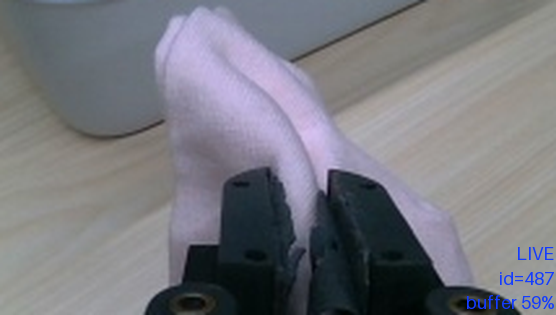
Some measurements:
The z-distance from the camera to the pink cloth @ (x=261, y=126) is 11 centimetres.
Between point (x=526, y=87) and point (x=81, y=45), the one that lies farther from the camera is point (x=526, y=87).
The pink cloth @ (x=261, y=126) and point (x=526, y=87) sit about 22 centimetres from each other.
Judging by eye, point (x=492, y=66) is 30 centimetres from the camera.
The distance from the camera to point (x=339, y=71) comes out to 29 centimetres.
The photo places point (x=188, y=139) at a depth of 13 centimetres.
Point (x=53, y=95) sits 24 centimetres from the camera.
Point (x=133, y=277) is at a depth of 21 centimetres.
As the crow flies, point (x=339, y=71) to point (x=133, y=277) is 15 centimetres.
